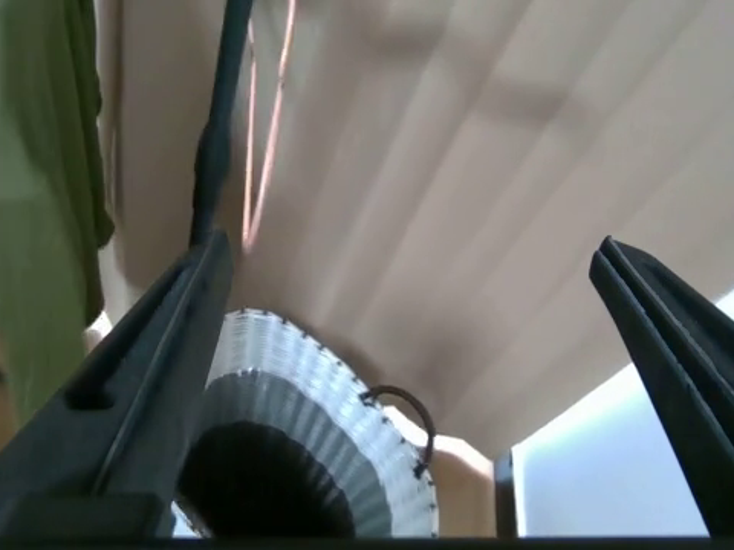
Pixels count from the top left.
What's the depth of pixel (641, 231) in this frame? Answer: 75.3 cm from the camera.
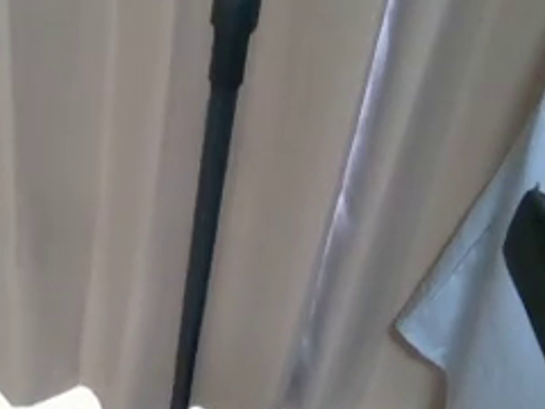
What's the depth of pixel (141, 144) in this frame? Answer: 88.6 cm from the camera.
